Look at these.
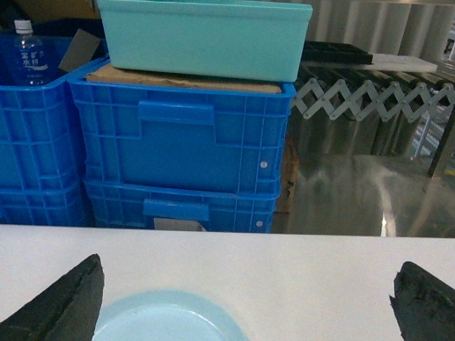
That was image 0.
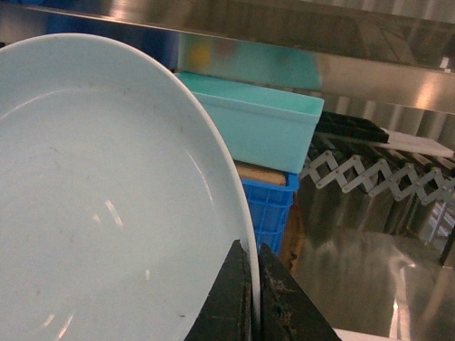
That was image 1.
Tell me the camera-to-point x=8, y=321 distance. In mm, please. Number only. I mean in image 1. 127
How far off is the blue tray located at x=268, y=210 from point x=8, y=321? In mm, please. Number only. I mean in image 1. 482
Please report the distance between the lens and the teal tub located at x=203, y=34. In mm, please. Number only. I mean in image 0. 525
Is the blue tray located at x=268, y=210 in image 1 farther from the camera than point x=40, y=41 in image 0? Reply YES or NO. NO.
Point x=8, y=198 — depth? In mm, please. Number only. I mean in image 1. 141
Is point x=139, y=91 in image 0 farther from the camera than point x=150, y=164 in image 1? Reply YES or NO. YES.
